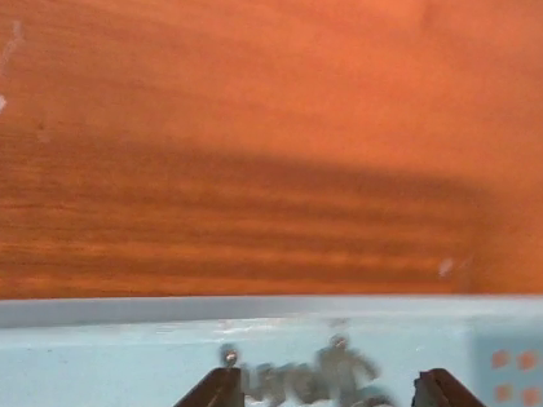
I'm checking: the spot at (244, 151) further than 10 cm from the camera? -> Yes.
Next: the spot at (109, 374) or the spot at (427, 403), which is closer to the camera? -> The spot at (427, 403).
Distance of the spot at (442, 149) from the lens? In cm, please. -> 26.0 cm.
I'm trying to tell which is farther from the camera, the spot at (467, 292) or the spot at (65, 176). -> The spot at (467, 292).
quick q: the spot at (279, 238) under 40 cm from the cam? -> Yes.
